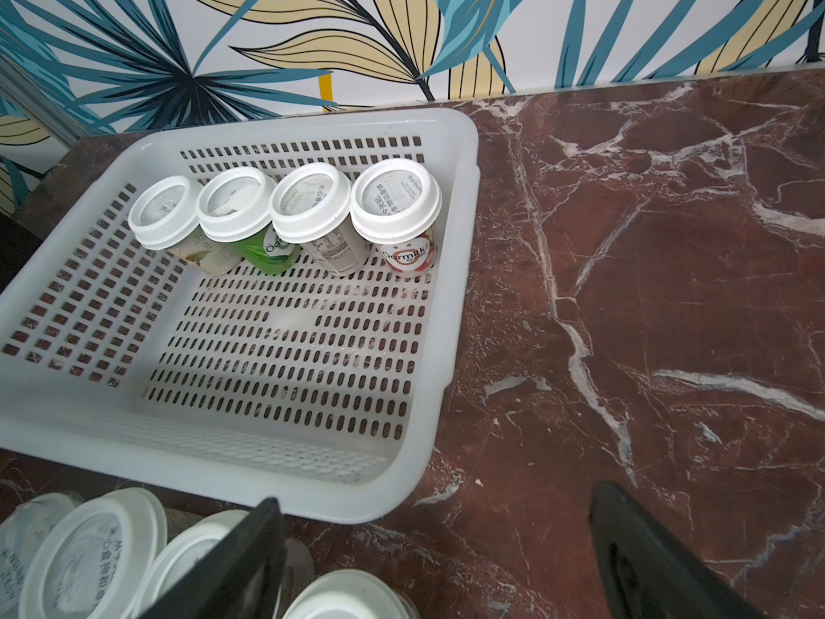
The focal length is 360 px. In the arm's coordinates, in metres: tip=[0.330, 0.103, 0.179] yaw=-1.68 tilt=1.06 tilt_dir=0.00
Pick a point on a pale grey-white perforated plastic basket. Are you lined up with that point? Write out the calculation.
Pale grey-white perforated plastic basket: at (243, 386)
Going straight down, the gripper lands at: (486, 530)
Offset right in the picture ≈ -0.204 m
Offset up in the picture ≈ 0.098 m
Picture right, in the arm's axes = (cos(yaw), sin(yaw)) = (cos(-1.68), sin(-1.68)) = (-0.109, -0.994)
Picture up, in the arm's axes = (-sin(yaw), cos(yaw)) = (0.994, -0.109)
Move = offset right × picture right + offset up × picture up = -0.204 × (-0.109, -0.994) + 0.098 × (0.994, -0.109) = (0.120, 0.192) m
New position = tip + move = (0.330, 0.103) + (0.120, 0.192) = (0.450, 0.295) m
Distance to move = √(0.120² + 0.192²) = 0.226 m
Lined up (within 0.02 m)? 0.226 ≥ 0.02, so no
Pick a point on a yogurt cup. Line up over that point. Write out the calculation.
Yogurt cup: at (311, 199)
Going straight down, the gripper lands at: (486, 530)
Offset right in the picture ≈ -0.129 m
Offset up in the picture ≈ 0.222 m
Picture right, in the arm's axes = (cos(yaw), sin(yaw)) = (cos(-1.68), sin(-1.68)) = (-0.109, -0.994)
Picture up, in the arm's axes = (-sin(yaw), cos(yaw)) = (0.994, -0.109)
Move = offset right × picture right + offset up × picture up = -0.129 × (-0.109, -0.994) + 0.222 × (0.994, -0.109) = (0.235, 0.104) m
New position = tip + move = (0.330, 0.103) + (0.235, 0.104) = (0.565, 0.207) m
Distance to move = √(0.235² + 0.104²) = 0.257 m
Already lined up (within 0.02 m)? 0.257 ≥ 0.02, so no
